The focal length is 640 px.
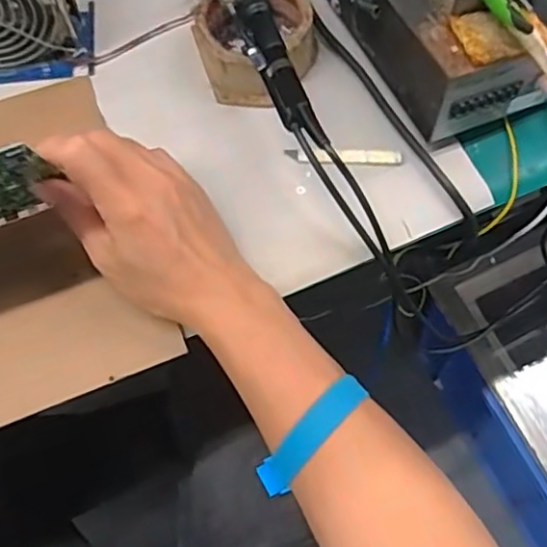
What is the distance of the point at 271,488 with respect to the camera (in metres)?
0.383

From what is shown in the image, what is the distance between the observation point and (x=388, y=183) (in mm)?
450

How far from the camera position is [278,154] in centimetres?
46.8

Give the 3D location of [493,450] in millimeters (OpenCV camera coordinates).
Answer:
(351, 279, 986)

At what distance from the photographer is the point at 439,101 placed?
1.356 ft

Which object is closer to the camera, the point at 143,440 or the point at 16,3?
the point at 16,3

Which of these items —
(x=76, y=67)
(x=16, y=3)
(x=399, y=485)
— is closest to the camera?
(x=399, y=485)

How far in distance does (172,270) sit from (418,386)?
2.699 ft

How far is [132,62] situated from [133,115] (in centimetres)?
4.7

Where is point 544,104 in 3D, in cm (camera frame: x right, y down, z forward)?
(20.7, -12.8, 46.7)

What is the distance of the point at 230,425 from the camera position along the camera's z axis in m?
0.582

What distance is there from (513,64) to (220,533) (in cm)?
44.1

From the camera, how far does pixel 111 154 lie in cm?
38.6

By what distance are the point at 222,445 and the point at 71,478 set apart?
163mm

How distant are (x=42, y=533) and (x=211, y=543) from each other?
0.574 ft

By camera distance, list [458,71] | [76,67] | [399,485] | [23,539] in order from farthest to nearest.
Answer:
1. [23,539]
2. [76,67]
3. [458,71]
4. [399,485]

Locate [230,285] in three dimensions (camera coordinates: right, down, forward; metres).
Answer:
(-0.024, 0.007, 0.384)

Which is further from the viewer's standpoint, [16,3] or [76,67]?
[76,67]

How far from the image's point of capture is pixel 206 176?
483 millimetres

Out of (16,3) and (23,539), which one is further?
(23,539)

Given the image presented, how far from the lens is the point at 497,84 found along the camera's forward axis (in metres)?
0.414

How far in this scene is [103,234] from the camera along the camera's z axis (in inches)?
15.32

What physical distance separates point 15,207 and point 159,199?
11.8 centimetres
